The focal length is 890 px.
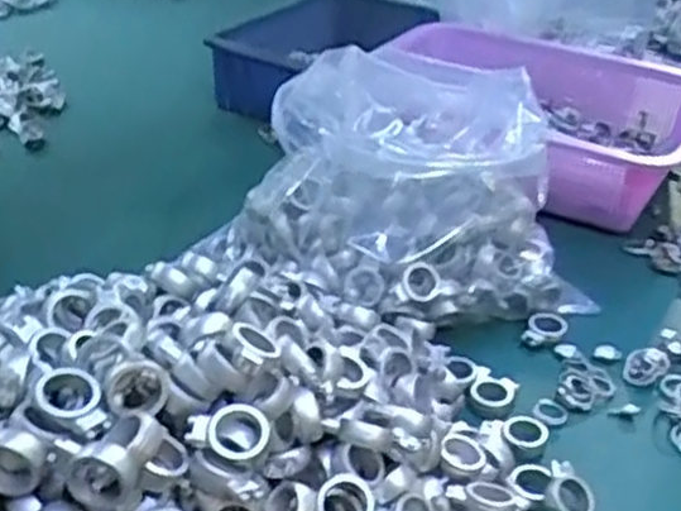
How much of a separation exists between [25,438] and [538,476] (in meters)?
0.27

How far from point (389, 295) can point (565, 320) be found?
5.04 inches

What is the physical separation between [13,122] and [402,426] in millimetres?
561

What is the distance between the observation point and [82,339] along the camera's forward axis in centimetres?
41.2

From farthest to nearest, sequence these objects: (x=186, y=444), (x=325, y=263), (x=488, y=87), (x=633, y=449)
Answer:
(x=488, y=87), (x=325, y=263), (x=633, y=449), (x=186, y=444)

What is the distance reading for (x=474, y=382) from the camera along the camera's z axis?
21.23 inches

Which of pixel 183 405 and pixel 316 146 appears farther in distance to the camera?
pixel 316 146

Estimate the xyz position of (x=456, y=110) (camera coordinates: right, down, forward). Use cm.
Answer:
(9.0, -11.1, 69.5)

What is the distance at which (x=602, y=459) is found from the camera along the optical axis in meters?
0.50

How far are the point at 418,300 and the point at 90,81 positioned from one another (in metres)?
0.70

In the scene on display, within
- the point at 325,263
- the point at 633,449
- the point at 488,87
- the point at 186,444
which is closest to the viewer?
the point at 186,444

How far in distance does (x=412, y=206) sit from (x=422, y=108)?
0.315ft

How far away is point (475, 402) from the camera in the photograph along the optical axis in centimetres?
52.8

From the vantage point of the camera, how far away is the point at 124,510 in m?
0.35

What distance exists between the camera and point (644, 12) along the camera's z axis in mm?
1030

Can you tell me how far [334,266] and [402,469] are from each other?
187 mm

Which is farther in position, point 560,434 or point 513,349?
point 513,349

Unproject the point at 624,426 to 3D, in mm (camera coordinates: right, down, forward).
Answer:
(170, 102, 522)

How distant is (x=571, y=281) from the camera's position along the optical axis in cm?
63.3

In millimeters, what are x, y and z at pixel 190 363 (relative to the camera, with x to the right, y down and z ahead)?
(-67, 48, 397)

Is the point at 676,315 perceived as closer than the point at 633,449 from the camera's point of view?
No

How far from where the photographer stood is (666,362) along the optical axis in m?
0.56

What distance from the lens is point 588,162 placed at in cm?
66.1
